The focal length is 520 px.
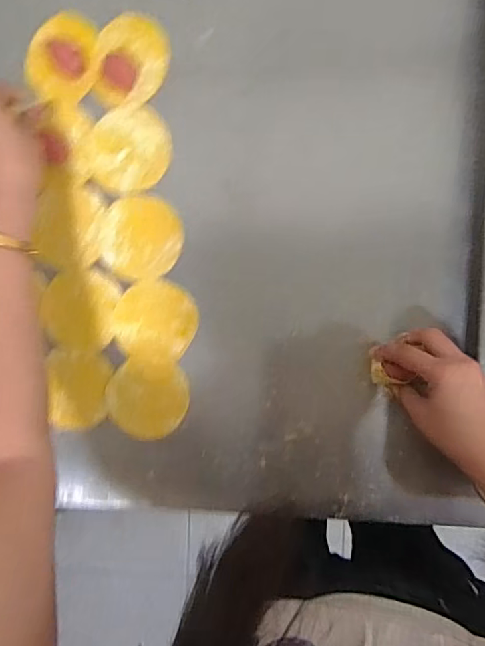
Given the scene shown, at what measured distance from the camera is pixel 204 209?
0.524 m

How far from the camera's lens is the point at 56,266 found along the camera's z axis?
53.5 cm

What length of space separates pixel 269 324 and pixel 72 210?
0.232 metres

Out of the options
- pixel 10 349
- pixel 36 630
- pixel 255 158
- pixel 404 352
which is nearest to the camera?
pixel 36 630

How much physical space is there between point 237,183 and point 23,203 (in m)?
0.196

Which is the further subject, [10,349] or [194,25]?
[194,25]

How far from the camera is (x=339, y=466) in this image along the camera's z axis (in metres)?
0.518

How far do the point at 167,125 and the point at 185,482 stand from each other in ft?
1.181

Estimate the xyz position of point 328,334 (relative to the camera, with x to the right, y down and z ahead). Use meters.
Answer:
(0.085, 0.012, 0.519)

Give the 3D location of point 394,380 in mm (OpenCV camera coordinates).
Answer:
(137, 53, 474)

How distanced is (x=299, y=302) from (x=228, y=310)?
0.233 feet

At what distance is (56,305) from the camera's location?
21.01 inches

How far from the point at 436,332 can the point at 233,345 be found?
191mm

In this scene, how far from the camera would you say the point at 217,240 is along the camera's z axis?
1.714 feet

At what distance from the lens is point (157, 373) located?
0.534 m

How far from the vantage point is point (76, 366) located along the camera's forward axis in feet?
1.755

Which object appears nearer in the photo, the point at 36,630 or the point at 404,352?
the point at 36,630

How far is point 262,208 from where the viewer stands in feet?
1.676

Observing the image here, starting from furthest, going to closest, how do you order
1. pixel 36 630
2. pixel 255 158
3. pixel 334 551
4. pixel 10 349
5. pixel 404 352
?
pixel 334 551 → pixel 255 158 → pixel 404 352 → pixel 10 349 → pixel 36 630

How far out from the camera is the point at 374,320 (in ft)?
1.698

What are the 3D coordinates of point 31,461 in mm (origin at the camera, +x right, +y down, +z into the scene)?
(-136, 90, 333)

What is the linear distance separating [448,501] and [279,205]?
0.334 metres
